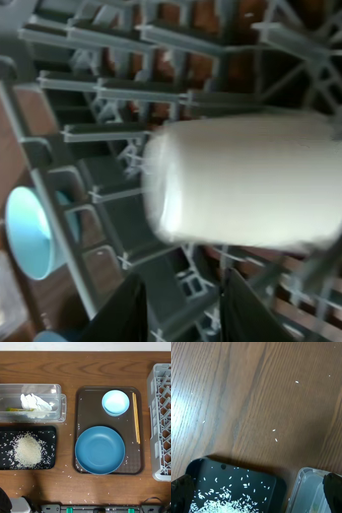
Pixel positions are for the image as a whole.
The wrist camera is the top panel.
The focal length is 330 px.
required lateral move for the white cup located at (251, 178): Right
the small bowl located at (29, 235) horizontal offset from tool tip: 0.211 meters to the left
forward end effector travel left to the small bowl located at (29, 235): 0.315 meters
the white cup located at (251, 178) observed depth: 0.149 meters
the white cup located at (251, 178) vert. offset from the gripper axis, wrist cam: 0.008 meters up
